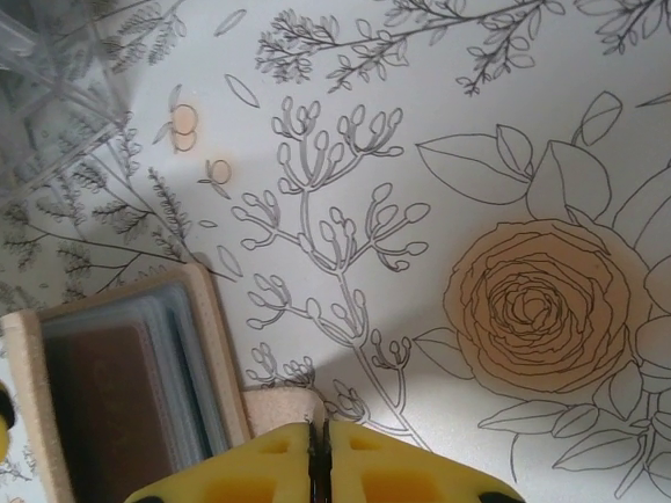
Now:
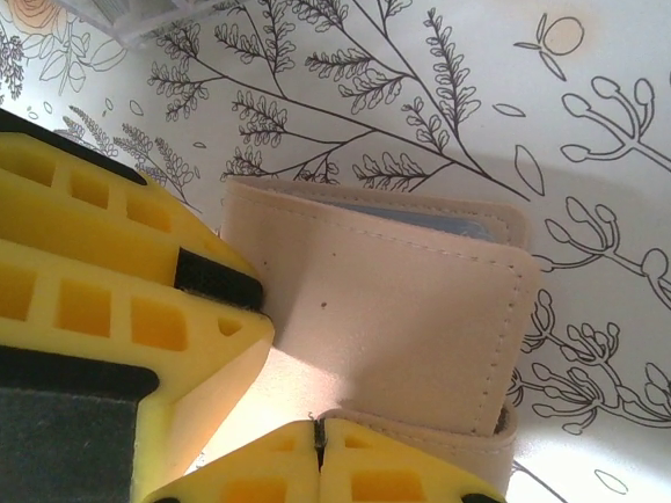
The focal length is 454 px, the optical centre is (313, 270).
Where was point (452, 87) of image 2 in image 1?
[174, 215]
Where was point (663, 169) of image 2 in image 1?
[295, 244]
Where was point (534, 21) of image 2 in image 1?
[204, 165]
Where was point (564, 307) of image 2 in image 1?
[277, 352]
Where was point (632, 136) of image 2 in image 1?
[273, 226]
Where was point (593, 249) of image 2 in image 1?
[279, 307]
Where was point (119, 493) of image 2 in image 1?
moved
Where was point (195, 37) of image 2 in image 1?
[25, 209]
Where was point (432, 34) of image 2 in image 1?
[155, 183]
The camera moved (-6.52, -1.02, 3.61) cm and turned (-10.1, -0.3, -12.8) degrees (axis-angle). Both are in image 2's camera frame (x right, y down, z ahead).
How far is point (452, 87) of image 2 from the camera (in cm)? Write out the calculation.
In image 1: (174, 215)
Lens distortion: small
With the camera's turn undone = (174, 215) rotated by (10.1, 0.3, 12.8) degrees = (196, 101)
Shift in x = 196 - 452 = -256 px
Pixels from centre = 196 - 313 = -117 px
Depth = (focal length * move right - pixels from centre * move ahead) / shift = (454 * (-6.52) - (-117) * 3.61) / (-256) = (-2960.08 - (-422.37)) / (-256) = -2537.71 / (-256) = 9.9 cm
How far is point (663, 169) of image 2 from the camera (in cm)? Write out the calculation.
In image 1: (295, 244)
Lens distortion: small
With the camera's turn undone = (295, 244) rotated by (10.1, 0.3, 12.8) degrees = (312, 160)
Shift in x = 312 - 663 = -351 px
Pixels from centre = 312 - 313 = -1 px
Depth = (focal length * move right - pixels from centre * move ahead) / shift = (454 * (-6.52) - (-1) * 3.61) / (-351) = (-2960.08 - (-3.61)) / (-351) = -2956.47 / (-351) = 8.4 cm
